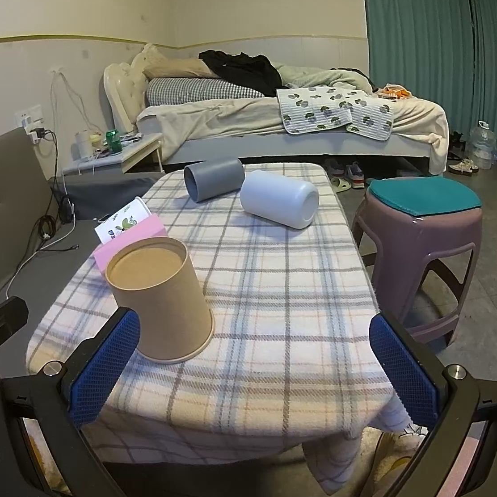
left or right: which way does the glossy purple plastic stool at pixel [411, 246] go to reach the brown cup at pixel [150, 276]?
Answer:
left
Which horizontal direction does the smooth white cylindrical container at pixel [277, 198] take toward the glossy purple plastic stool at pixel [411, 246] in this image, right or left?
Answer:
right
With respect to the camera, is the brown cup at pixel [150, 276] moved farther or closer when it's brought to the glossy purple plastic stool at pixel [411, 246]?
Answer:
farther
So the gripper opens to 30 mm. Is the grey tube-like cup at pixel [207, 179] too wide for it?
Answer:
yes
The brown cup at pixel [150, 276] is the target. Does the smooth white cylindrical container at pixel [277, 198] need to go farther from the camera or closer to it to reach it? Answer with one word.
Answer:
closer
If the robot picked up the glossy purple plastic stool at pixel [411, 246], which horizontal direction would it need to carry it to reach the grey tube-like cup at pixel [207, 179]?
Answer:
left
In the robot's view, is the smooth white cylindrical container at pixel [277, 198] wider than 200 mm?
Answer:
no
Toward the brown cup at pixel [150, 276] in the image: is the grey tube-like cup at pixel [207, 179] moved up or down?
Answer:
down
